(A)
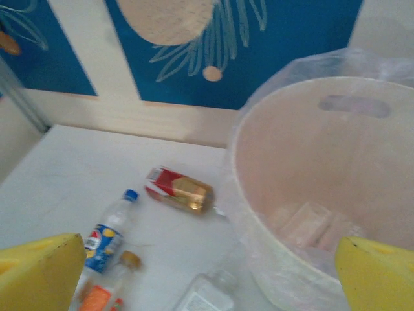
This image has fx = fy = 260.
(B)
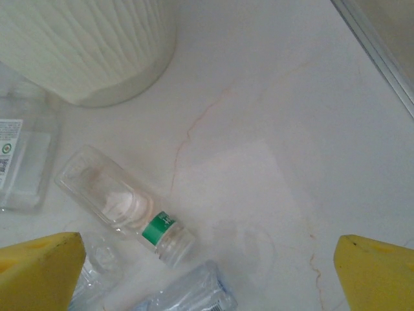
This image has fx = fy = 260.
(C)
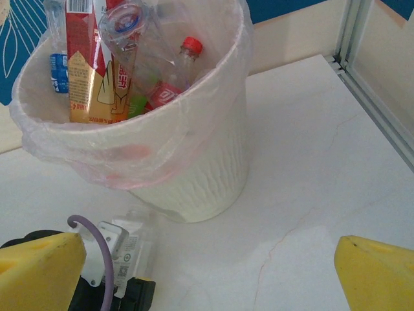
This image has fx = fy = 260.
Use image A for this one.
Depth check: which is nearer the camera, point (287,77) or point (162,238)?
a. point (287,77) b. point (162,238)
a
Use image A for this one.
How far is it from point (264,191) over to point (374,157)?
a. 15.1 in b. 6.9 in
b
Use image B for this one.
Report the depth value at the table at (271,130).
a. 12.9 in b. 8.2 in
a
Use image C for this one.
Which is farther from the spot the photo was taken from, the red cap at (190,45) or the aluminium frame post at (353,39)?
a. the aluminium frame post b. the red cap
a
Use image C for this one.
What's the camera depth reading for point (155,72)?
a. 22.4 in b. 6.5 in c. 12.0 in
c
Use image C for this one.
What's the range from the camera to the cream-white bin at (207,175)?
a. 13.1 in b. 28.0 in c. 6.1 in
a
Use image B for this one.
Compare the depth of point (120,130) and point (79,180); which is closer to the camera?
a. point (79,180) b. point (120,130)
a
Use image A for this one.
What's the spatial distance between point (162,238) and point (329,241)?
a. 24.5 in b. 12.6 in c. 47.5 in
b
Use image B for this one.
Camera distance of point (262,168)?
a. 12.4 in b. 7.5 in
a
